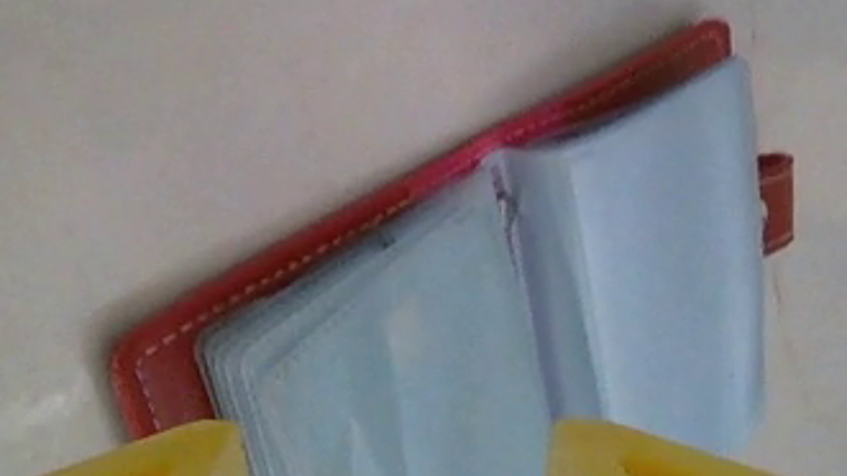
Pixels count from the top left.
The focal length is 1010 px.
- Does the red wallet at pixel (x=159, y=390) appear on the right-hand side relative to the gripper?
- no
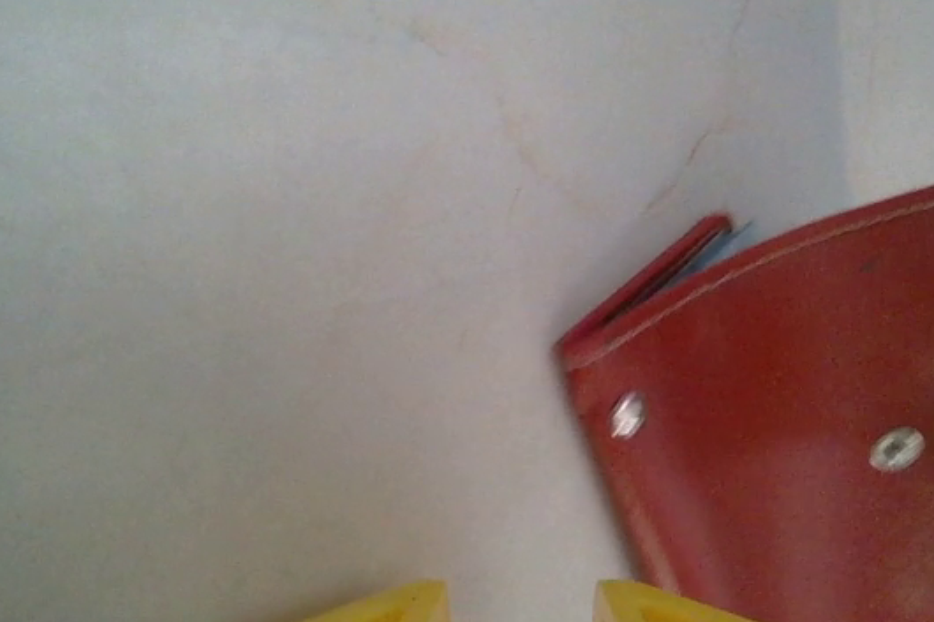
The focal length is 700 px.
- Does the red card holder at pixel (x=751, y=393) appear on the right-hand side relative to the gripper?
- yes
